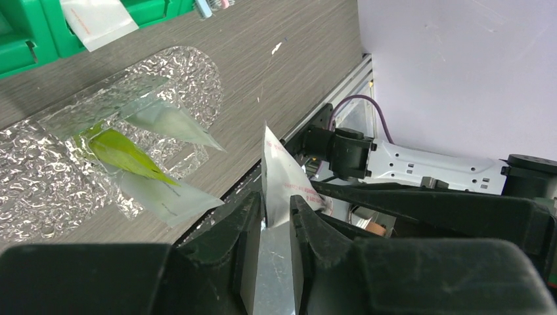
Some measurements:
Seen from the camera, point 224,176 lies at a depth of 0.452 m.
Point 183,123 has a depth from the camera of 0.205 m.
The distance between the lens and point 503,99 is 0.602 m.
